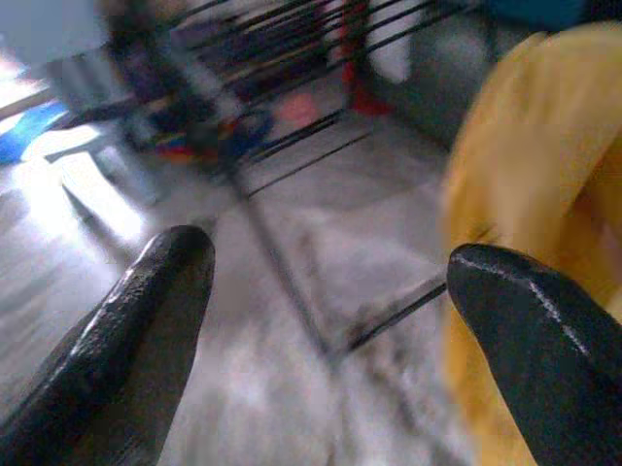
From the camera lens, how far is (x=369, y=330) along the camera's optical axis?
2.697ft

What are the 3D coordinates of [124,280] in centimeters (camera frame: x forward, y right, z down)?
(7.2, -3.5, 0.9)

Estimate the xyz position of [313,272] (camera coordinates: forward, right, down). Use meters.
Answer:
(0.936, -0.002, 0.094)

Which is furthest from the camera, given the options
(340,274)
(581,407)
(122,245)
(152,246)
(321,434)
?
(122,245)

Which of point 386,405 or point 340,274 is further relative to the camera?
point 340,274

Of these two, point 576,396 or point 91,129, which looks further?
point 91,129

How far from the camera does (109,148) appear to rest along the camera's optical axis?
1.114 m

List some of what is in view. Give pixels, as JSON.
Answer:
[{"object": "yellow cloth", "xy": [530, 185]}]

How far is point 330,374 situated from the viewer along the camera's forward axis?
0.788 metres

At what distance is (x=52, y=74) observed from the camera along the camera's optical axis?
3.827ft

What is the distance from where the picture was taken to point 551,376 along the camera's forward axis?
6.6 centimetres

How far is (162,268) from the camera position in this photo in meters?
0.075

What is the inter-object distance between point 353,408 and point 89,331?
2.483 ft

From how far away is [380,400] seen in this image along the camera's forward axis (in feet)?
2.425

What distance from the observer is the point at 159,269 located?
0.075 m

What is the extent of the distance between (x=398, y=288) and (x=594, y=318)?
836 millimetres

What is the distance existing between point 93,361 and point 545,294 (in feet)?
0.241

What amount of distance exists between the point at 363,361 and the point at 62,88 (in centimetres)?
118.4
